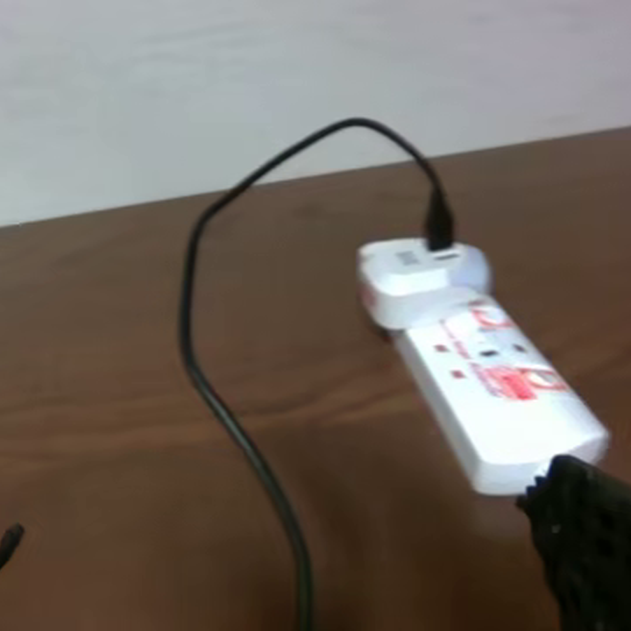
<question>how far do I still have to push forward to be even with the white plug near (514, 418)
No need to be exact.</question>
<answer>Approx. 15 cm.</answer>
<question>Is the target, the white plug near (514, 418), left or right of where the fingers are?</question>
<answer>Right.</answer>
